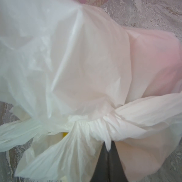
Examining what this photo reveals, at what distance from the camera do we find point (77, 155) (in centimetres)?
9.2

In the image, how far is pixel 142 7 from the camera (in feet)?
1.012

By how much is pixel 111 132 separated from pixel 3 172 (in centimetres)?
24.5

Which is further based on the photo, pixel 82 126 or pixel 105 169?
pixel 82 126

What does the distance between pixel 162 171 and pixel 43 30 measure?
0.683 feet

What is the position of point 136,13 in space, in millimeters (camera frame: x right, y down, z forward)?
(145, -230, 302)

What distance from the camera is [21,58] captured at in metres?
0.069

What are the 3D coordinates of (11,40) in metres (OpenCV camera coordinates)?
(-0.046, -0.028, 0.069)

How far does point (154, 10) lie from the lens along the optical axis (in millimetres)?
286

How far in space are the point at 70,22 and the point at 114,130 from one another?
8.0 centimetres

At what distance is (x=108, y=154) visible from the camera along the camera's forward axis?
7.9 centimetres

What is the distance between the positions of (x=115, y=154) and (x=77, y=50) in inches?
2.83

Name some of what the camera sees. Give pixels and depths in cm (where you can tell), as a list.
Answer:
- knot (104, 122): 8.7 cm
- bag (72, 63)

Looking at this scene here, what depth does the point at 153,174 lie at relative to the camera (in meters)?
0.139

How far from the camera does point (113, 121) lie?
8.7cm

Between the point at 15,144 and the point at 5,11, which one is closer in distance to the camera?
the point at 5,11

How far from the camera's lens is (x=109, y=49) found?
6.7 centimetres

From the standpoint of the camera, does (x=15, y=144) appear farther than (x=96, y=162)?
Yes
